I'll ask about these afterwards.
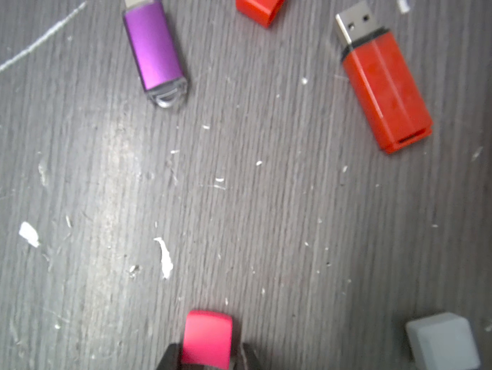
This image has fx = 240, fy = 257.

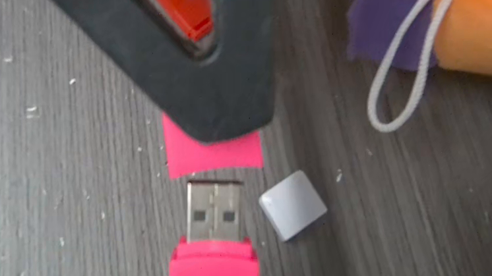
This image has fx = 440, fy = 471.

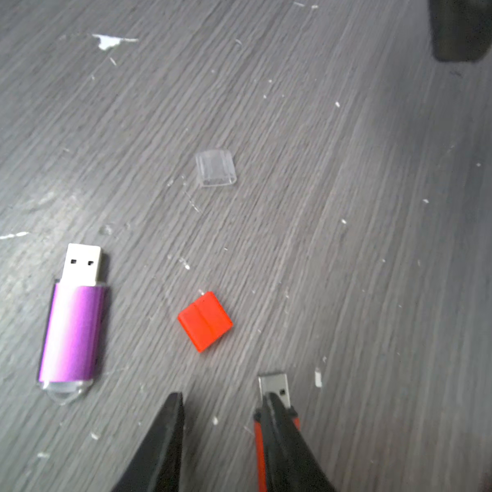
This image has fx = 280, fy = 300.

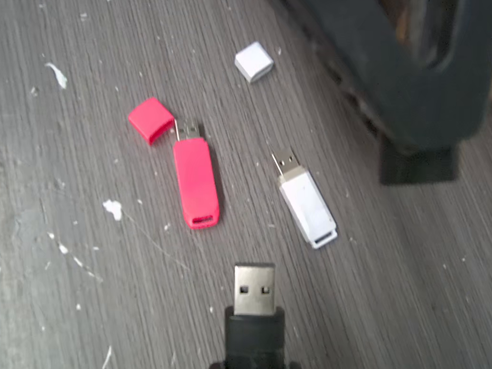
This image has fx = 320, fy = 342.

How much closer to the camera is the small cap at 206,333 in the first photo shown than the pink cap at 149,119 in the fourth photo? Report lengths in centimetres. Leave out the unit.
8
